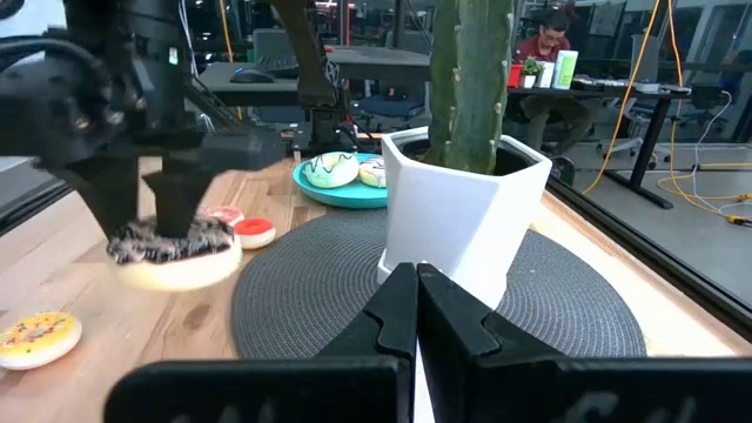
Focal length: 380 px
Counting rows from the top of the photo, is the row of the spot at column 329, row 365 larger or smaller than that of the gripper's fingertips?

The row number is larger for the spot at column 329, row 365.

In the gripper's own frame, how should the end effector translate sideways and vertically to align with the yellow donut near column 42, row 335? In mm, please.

It's 258 mm left and 126 mm down in the gripper's frame.

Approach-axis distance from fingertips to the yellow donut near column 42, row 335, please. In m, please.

Approximately 0.13 m.

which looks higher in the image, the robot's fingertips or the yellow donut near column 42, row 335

The robot's fingertips are higher in the image.

